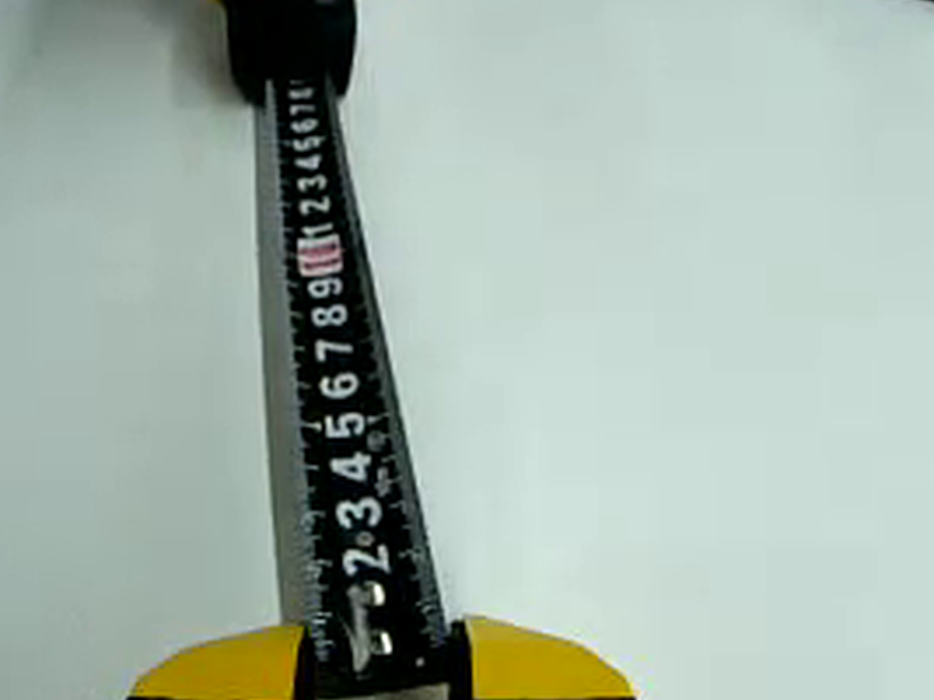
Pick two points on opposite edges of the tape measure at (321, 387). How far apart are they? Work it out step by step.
Physical size ≈ 2.7 cm
Opposite edges: (269, 399), (389, 373)
Apparent size = √((389 − 269)² + (399 − 373)²) = 123 px
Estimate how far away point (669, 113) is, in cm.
25.3
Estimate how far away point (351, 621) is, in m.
0.115
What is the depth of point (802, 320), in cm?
18.3
